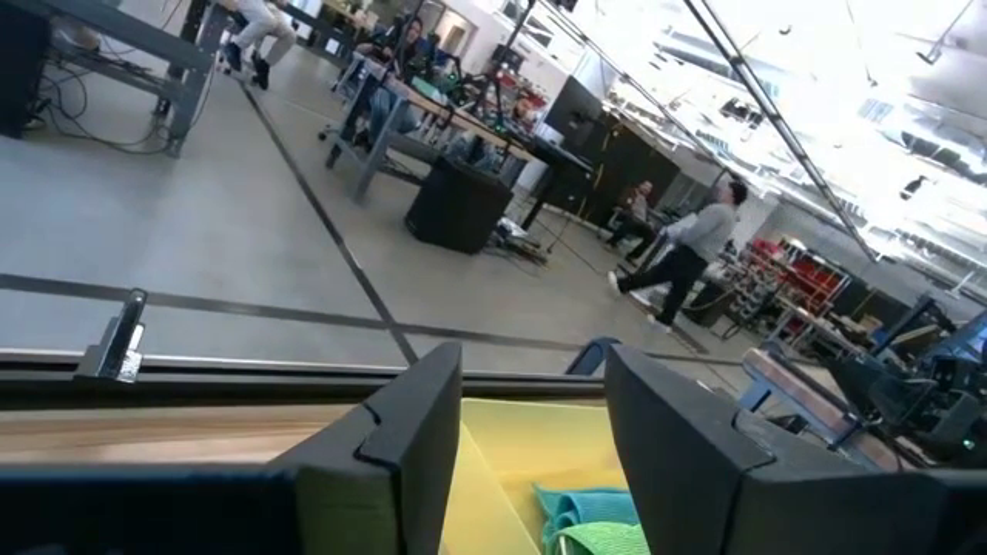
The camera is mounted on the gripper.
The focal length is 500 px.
Q1. Quick check: fingertips to the teal towel at (574, 507), along the approach axis, how far? In cm, please. A rough figure will do. Spell it out.
A1. eighteen centimetres

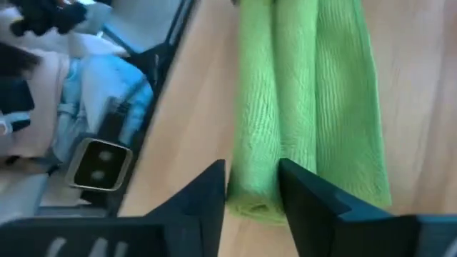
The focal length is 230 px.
Q2. Quick check: fingertips to the lime-green towel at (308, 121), along the approach axis, how far? In cm, please. A rough figure will do. Spell it out.
A2. one centimetre

